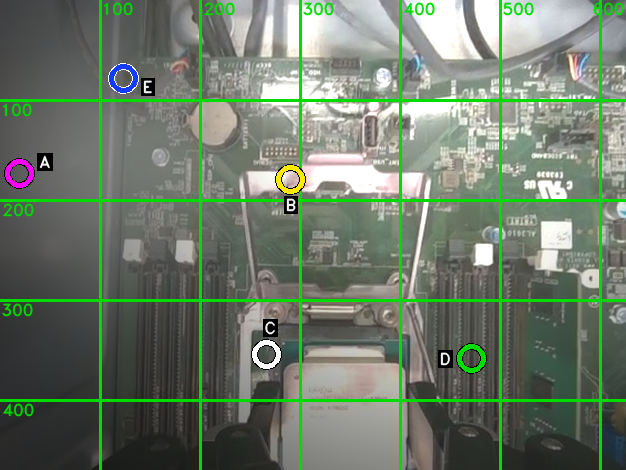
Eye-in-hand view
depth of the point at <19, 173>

It's 5.1 in away.

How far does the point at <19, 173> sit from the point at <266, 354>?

About 4.3 in.

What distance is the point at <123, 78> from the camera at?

The depth is 7.3 in.

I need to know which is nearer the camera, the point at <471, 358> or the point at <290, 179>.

That would be the point at <290, 179>.

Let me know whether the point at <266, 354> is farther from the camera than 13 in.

No

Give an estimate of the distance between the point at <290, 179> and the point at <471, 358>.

That's roughly 4.2 in.

